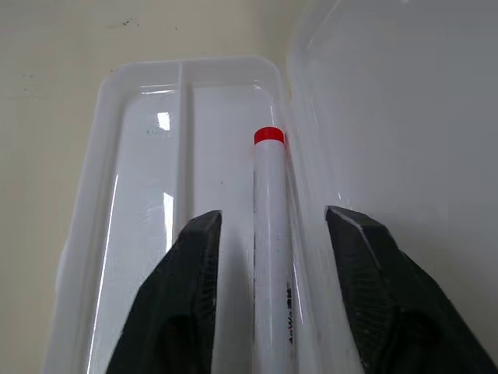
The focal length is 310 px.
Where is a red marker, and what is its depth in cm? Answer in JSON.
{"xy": [272, 202], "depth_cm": 11.4}
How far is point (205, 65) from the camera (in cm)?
17.1
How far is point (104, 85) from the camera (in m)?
0.163
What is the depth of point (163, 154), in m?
0.142
